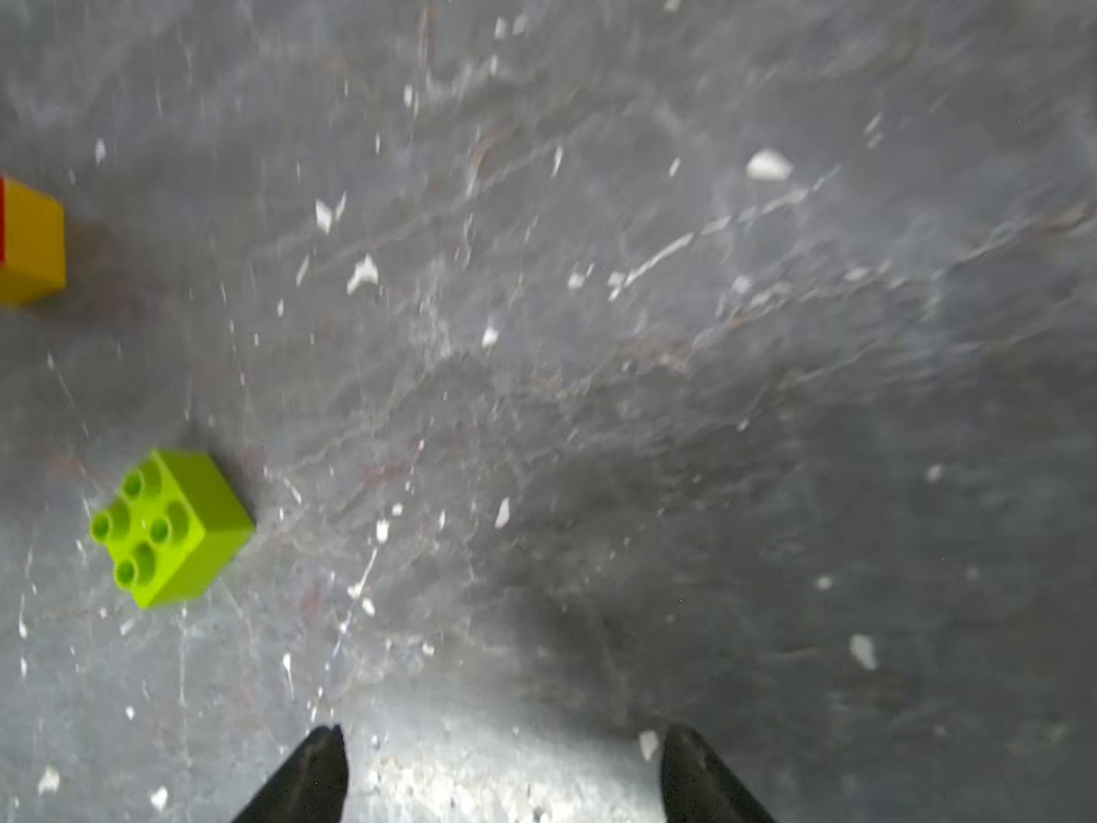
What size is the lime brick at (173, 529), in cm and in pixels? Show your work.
Physical size ~ 3.8 cm
Endpoints: (122, 483), (219, 572)
Apparent size = sqrt((219 - 122)**2 + (572 - 483)**2) = 132 px
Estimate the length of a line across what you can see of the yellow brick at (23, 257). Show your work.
Physical size ~ 4.3 cm
Endpoints: (3, 305), (49, 197)
Apparent size = sqrt((49 - 3)**2 + (305 - 197)**2) = 117 px
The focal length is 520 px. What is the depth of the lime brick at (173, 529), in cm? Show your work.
Depth = focal length * physical size / apparent size = 520 * 3.8 / 132 = 15.0 cm
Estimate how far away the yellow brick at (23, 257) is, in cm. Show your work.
Depth = focal length * physical size / apparent size = 520 * 4.3 / 117 = 19.1 cm
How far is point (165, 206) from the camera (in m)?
0.184
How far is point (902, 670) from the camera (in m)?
0.108
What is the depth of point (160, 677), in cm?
16.8
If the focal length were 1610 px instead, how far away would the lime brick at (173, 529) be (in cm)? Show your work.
Depth = focal length * physical size / apparent size = 1610 * 3.8 / 132 = 46.3 cm
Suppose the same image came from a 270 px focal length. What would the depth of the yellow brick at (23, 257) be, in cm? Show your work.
Depth = focal length * physical size / apparent size = 270 * 4.3 / 117 = 9.9 cm
